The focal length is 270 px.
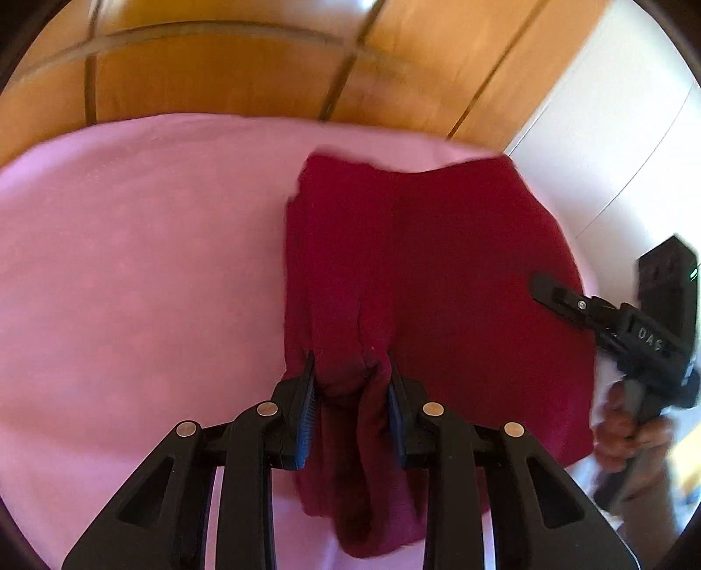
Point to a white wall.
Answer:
(614, 110)

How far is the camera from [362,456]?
3.81 inches

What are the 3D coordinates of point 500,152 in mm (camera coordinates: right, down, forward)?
(513, -475, 734)

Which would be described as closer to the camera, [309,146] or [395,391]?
[395,391]

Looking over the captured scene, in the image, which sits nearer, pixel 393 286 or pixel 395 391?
pixel 395 391

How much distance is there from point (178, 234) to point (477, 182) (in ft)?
0.770

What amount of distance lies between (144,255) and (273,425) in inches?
6.02

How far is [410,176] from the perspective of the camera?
0.203m

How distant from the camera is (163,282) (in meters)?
0.142

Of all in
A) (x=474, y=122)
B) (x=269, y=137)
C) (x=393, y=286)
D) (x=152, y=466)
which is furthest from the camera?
(x=474, y=122)

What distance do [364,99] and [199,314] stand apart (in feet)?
1.472

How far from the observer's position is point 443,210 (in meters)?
0.183

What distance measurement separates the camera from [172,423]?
0.338 feet

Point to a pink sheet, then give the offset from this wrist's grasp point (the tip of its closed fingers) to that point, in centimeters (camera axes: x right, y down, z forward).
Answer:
(132, 263), offset (-14.7, -5.3, 0.7)

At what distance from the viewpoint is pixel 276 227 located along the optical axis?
0.206 meters

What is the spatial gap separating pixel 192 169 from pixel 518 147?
0.964 meters

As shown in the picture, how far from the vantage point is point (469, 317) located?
0.491 feet

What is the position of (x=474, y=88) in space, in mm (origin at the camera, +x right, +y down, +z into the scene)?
(286, -470, 447)

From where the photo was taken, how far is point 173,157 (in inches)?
8.12
